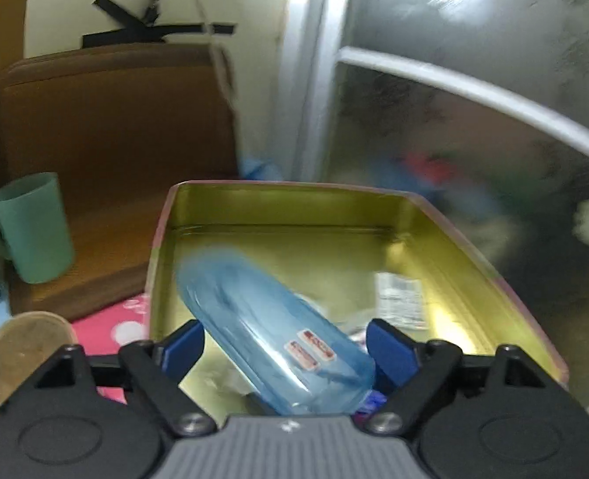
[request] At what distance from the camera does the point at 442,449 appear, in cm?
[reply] 4.8
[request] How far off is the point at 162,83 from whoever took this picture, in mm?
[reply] 354
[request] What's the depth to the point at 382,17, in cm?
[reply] 41.6
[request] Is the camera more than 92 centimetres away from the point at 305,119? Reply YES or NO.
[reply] NO
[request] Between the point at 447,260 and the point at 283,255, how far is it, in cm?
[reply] 19.2
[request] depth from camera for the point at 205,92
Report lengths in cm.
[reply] 40.5
